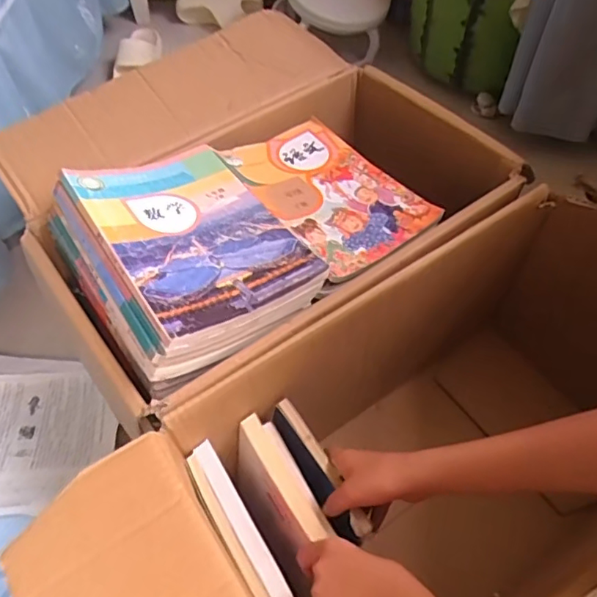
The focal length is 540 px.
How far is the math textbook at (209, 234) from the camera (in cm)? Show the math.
Endpoints: (61, 176), (326, 273)
Real size: about 30.6 cm
Apparent size = sqrt((326 - 61)^2 + (273 - 176)^2) = 282 px
Depth = focal length * real size / apparent size = 540 * 30.6 / 282 = 58.6 cm
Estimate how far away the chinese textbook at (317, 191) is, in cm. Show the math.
Endpoints: (217, 152), (443, 213)
Real size: about 29.9 cm
Apparent size = sqrt((443 - 217)^2 + (213 - 152)^2) = 234 px
Depth = focal length * real size / apparent size = 540 * 29.9 / 234 = 69.0 cm
